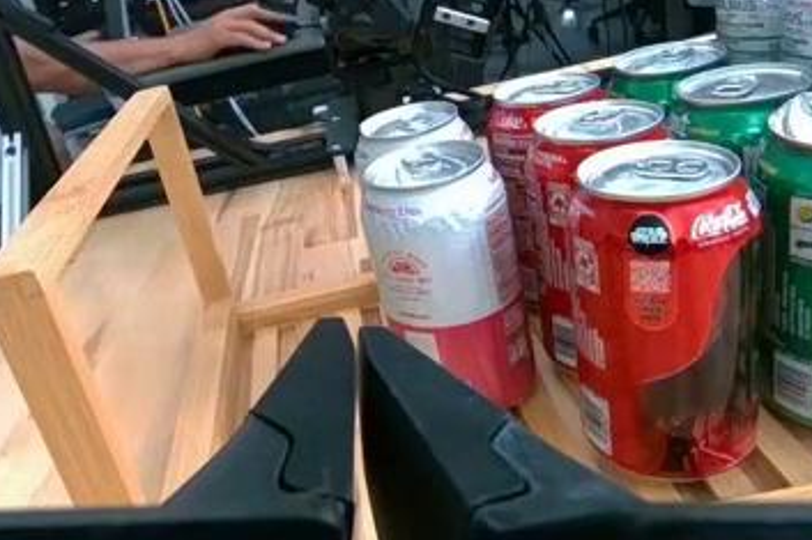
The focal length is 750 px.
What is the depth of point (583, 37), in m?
3.265
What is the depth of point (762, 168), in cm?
27.3
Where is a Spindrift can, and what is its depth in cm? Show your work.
Location: (435, 214)
Edge pixels: (380, 289), (517, 266)
Size in pixels = √((517 - 380)² + (289 - 266)²) = 139 px
True size ≈ 6.0 cm
Depth = focal length × true size / size in pixels = 750 × 6.0 / 139 = 32.4 cm
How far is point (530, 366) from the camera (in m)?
0.356
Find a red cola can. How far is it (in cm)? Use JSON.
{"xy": [578, 129], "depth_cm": 31.9}
